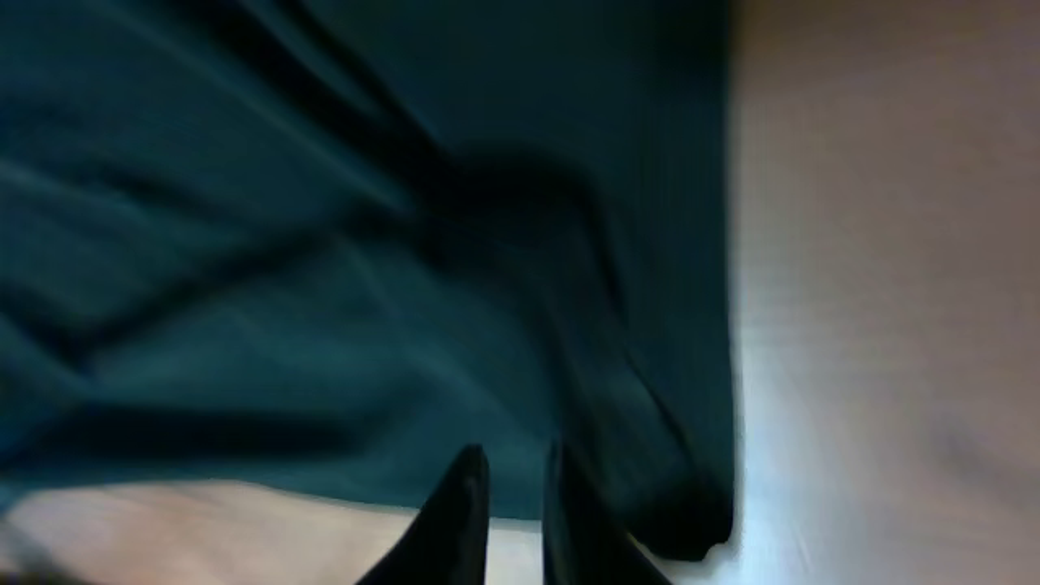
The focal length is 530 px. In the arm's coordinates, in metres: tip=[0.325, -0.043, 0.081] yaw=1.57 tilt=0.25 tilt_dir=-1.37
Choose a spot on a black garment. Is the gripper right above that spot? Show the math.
Black garment: at (290, 319)
Where the gripper would land: (589, 256)
Error right in the picture ~ -0.128 m
Error up in the picture ~ -0.043 m
Picture right, in the arm's axes = (cos(yaw), sin(yaw)) = (cos(1.57), sin(1.57)) = (0.001, 1.000)
Picture up, in the arm's axes = (-sin(yaw), cos(yaw)) = (-1.000, 0.001)
Move = error right * picture right + error up * picture up = -0.128 * (0.001, 1.000) + (-0.043) * (-1.000, 0.001) = (0.043, -0.128) m
Target = tip + move = (0.325, -0.043) + (0.043, -0.128) = (0.368, -0.171) m
Distance to move = sqrt(0.043**2 + (-0.128)**2) = 0.135 m
Lined up (within 0.02 m)? 0.135 >= 0.02, so no
